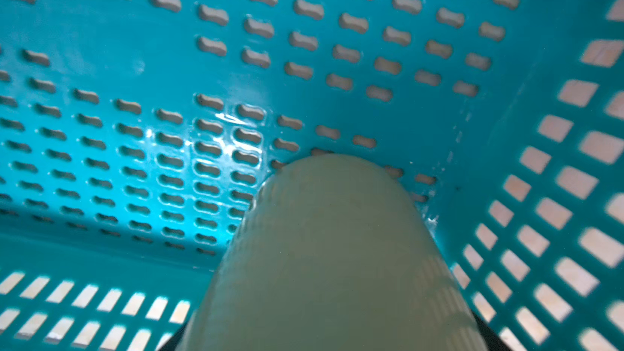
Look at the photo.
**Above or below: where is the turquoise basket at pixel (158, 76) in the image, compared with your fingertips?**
above

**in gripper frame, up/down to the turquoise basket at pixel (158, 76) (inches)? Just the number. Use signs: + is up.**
+3.0

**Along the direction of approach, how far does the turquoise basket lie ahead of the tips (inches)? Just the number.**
1.5

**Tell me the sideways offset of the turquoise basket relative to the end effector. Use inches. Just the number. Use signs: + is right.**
-2.5

